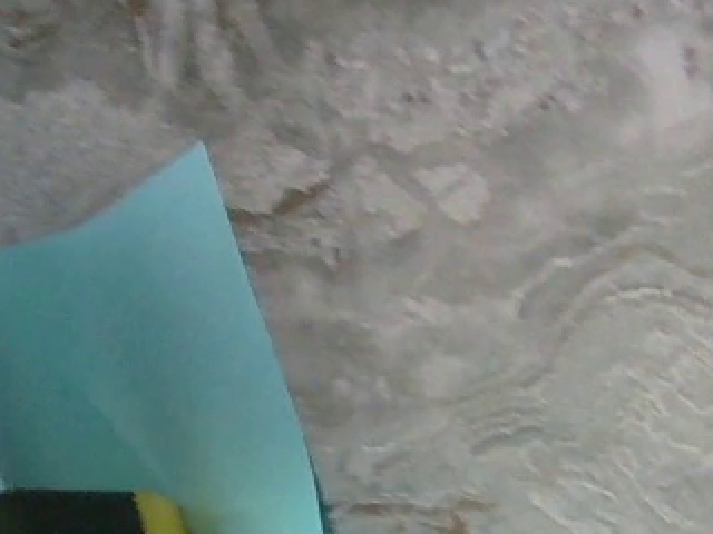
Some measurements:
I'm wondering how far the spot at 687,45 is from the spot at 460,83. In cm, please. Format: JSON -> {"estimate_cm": 4.4}
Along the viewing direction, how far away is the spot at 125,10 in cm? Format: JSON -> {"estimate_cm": 23.4}
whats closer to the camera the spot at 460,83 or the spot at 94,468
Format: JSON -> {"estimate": "spot at 460,83"}
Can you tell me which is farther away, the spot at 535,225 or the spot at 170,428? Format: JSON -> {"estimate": "spot at 170,428"}
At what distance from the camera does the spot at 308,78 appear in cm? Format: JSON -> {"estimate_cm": 19.7}
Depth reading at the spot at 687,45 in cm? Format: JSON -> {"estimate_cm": 14.6}
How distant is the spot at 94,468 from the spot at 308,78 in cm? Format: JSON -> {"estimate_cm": 14.4}
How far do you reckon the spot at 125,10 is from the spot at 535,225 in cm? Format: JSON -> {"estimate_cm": 13.4}
